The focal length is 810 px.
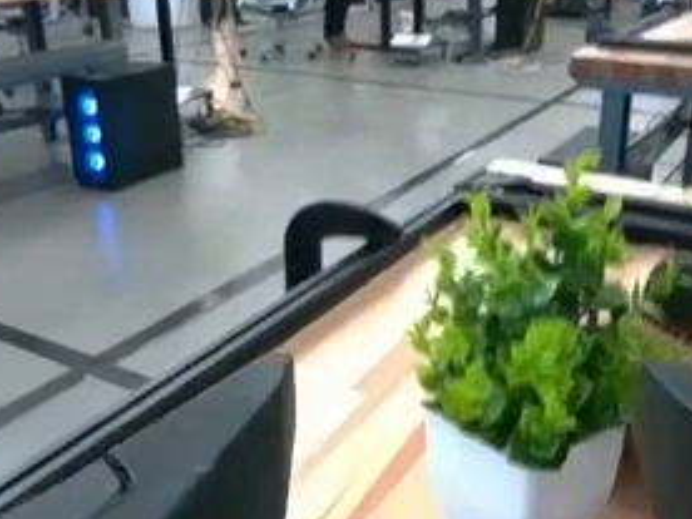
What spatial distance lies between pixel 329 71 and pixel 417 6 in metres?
0.690

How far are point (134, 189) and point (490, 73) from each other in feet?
8.651

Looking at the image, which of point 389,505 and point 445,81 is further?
point 445,81

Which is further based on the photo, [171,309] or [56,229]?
[56,229]

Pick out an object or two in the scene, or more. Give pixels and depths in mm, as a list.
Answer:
- potted plant (530, 367): 303 mm

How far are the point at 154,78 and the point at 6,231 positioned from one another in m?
0.877

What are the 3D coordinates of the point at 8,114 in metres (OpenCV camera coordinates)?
(-1.418, -0.615, 3.544)

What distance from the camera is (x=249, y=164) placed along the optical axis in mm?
3611

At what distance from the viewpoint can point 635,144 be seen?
1.828 m

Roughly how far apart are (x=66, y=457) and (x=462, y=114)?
4012 mm

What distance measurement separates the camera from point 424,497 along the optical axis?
412 mm

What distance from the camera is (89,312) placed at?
2.372m

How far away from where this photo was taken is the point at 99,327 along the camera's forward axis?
7.454 feet

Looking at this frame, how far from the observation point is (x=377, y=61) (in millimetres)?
5324

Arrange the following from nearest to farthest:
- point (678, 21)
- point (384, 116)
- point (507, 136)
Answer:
point (678, 21), point (507, 136), point (384, 116)

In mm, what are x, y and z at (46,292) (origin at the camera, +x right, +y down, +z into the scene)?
(-886, 97, 2489)

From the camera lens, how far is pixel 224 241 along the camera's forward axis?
110.71 inches

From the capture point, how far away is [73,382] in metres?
2.017
